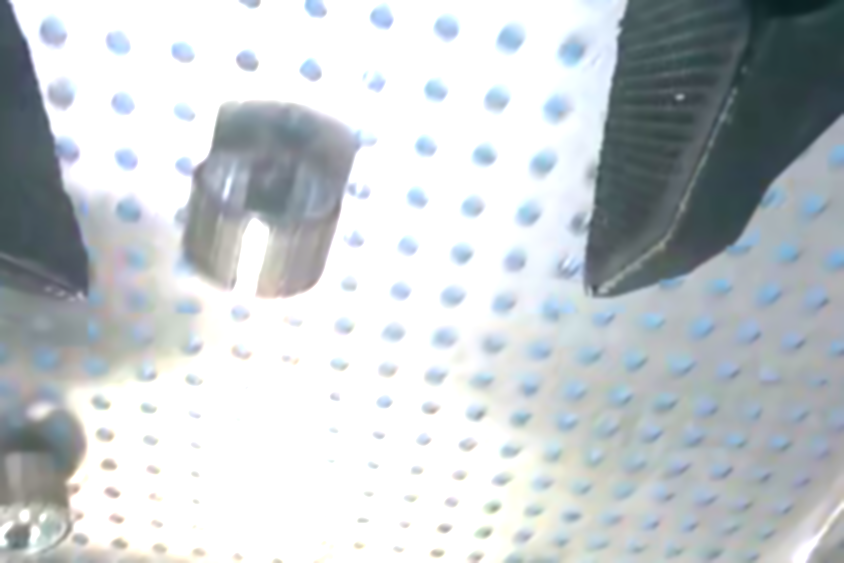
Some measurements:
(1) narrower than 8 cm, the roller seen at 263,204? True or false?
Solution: True.
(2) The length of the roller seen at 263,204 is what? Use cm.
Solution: The actual length of the roller seen at 263,204 is close to 4.9 cm.
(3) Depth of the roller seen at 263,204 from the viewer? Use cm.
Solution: The distance from the camera to the roller seen at 263,204 is 18.5 cm.
